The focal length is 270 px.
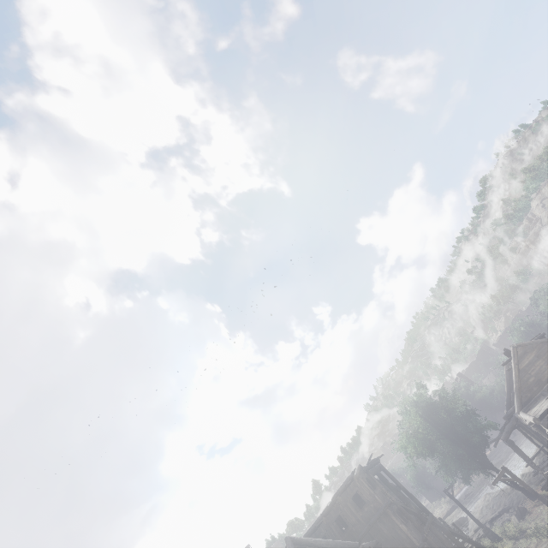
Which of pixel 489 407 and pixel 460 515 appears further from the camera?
pixel 489 407

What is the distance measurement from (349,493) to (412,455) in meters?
10.5

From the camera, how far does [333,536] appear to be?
72.4ft

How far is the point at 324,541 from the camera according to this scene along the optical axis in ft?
59.8

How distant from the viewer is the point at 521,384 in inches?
857

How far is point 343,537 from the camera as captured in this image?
21625 millimetres

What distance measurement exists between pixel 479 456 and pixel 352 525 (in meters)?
16.7

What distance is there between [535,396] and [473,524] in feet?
88.7

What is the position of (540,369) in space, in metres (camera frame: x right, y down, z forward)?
(20.91, 7.49, 21.48)

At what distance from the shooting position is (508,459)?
165 ft

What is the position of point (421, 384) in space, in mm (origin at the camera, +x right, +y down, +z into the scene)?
(18968, 14240, 35188)

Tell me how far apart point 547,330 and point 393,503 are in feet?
207

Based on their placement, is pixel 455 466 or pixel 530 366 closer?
pixel 530 366

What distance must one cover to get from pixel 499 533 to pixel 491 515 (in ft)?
33.5

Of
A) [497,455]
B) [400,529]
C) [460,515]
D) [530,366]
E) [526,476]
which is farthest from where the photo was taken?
[497,455]

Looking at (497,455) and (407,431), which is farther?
(497,455)

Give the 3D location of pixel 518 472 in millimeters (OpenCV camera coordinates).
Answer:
(40511, 32849, 45406)

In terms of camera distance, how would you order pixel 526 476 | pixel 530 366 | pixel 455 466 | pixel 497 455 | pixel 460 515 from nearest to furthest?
pixel 530 366 → pixel 455 466 → pixel 526 476 → pixel 460 515 → pixel 497 455

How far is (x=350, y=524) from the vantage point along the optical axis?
71.2 feet

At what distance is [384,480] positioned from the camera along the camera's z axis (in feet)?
82.2

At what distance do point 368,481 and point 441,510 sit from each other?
169 ft

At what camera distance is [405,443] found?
29.7 m

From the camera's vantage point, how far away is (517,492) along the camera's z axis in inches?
1209
